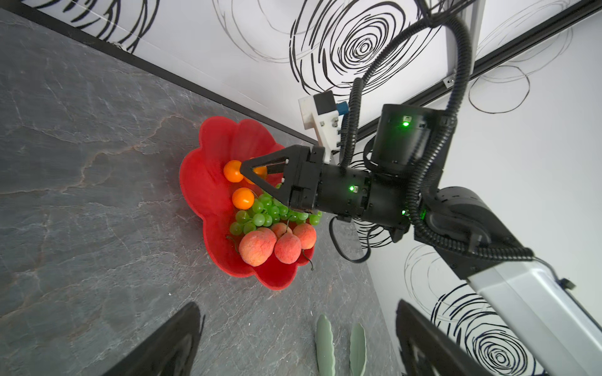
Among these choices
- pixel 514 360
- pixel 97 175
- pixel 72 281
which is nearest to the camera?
pixel 72 281

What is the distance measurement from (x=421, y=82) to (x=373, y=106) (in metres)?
0.134

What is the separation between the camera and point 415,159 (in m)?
0.207

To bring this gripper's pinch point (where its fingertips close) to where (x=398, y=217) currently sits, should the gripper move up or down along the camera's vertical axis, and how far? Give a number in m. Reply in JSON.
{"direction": "up", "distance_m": 0.023}

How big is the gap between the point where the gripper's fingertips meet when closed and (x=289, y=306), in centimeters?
29.1

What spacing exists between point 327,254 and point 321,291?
86mm

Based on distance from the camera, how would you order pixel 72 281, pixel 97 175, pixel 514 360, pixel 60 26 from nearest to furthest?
pixel 72 281, pixel 97 175, pixel 60 26, pixel 514 360

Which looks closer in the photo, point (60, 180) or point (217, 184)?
point (60, 180)

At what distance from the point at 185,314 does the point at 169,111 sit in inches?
11.78

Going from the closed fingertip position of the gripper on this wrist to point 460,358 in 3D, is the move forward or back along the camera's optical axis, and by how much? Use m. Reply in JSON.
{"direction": "back", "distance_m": 0.034}

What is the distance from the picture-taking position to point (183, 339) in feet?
0.269

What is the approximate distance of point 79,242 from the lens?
0.187m

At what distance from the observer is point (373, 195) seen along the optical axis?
0.230m

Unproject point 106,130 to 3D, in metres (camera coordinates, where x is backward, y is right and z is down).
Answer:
(-0.232, -0.212, -0.062)

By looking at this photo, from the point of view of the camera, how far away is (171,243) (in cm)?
24.5

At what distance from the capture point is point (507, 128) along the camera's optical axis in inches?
21.28

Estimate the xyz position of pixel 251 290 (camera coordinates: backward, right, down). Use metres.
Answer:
(-0.306, -0.070, 0.136)

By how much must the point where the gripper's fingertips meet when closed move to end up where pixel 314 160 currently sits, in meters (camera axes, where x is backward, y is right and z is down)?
(-0.129, 0.017, -0.081)

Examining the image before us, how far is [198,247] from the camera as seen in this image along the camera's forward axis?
0.267 m

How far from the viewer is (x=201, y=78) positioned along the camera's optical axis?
38.1 centimetres

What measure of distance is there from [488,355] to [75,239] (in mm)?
852

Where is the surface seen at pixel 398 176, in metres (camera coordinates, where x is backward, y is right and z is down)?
(-0.230, 0.108, -0.014)

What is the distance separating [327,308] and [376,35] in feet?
1.708

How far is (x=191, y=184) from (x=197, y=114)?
14.6 cm

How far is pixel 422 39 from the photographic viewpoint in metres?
0.453

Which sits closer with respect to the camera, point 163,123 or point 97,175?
point 97,175
